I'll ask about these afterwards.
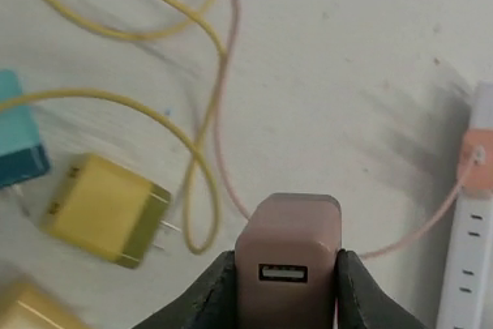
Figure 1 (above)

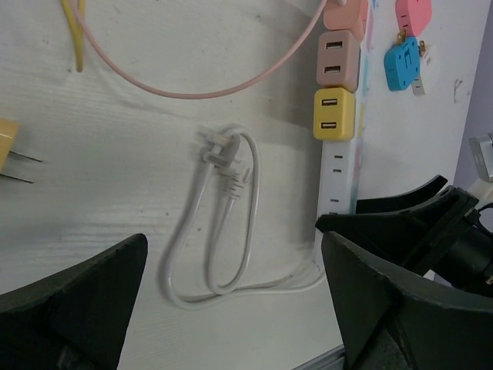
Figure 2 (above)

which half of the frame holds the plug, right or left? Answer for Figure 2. right
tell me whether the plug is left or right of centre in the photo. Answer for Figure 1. left
